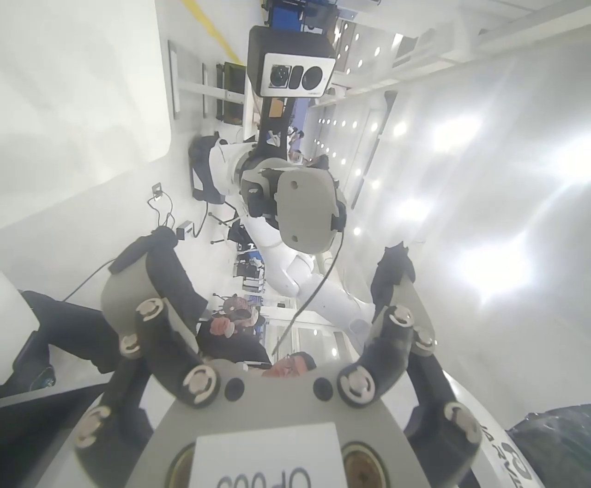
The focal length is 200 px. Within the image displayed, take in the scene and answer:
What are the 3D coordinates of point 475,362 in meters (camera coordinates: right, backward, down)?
(3.026, -3.260, 1.909)

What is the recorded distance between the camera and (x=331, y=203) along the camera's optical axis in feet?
0.41

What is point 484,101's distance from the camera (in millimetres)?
3546

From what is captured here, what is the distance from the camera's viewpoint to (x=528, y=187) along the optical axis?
2920mm

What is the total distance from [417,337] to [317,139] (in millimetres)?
7581

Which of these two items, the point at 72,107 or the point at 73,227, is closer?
the point at 72,107

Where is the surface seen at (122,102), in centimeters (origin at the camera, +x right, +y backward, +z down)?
(-25.1, -31.9, -21.7)

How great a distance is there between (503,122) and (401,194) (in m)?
1.84

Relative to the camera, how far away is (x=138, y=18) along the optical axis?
12.80 inches

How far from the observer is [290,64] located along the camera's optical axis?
155mm

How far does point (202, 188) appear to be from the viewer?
2206mm

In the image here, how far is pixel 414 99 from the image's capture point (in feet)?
15.50

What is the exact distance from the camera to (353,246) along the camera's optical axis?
602.7cm

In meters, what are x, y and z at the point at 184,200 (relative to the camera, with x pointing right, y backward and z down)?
(-1.013, -2.094, -0.423)

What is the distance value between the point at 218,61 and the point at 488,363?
18.200 feet

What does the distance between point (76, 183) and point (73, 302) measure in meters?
1.14

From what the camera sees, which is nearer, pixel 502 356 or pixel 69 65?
pixel 69 65

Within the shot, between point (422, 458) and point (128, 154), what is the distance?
0.47m

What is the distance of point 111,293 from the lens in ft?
0.24

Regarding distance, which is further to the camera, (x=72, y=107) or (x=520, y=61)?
(x=520, y=61)

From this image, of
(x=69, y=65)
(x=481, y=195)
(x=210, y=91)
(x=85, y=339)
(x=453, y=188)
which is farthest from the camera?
(x=453, y=188)

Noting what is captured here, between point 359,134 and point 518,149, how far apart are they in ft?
12.96

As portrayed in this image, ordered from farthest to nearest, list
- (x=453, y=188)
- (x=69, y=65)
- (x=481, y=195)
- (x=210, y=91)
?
1. (x=453, y=188)
2. (x=481, y=195)
3. (x=210, y=91)
4. (x=69, y=65)
